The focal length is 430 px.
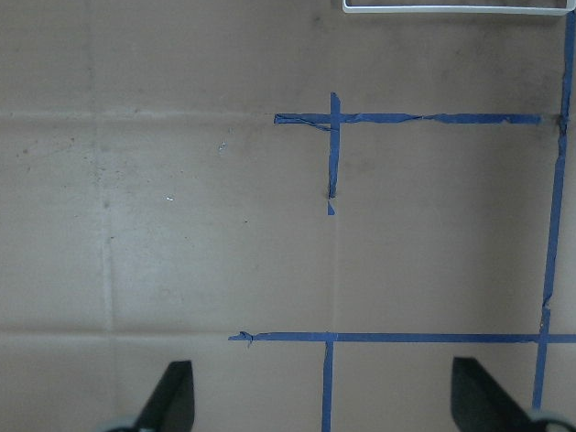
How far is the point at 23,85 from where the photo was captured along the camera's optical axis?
0.45 meters

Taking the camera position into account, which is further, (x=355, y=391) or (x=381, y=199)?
(x=355, y=391)

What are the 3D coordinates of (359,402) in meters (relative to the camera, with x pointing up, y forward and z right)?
(-0.215, 0.490, 0.082)

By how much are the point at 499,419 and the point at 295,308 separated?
1.216 feet

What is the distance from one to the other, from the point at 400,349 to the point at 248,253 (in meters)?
0.20

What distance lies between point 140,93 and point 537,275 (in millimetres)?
470

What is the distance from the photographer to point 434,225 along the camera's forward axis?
0.46m

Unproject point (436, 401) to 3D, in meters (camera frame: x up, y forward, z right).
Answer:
(-0.213, 0.489, 0.170)

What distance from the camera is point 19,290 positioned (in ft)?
1.56

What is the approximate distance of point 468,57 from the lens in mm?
436

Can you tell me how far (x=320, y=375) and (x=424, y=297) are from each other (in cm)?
14.7

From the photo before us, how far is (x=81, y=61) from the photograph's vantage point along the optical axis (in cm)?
44.1

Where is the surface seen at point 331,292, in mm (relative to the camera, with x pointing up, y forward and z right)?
(-85, 473, 48)

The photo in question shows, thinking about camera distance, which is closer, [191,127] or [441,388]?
[191,127]

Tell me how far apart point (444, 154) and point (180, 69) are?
0.29 m

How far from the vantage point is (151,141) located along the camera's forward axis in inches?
17.79

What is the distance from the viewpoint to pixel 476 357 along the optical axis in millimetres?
481

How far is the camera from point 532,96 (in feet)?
1.44

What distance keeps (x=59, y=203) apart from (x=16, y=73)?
0.464ft

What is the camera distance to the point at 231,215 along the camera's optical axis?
462 mm
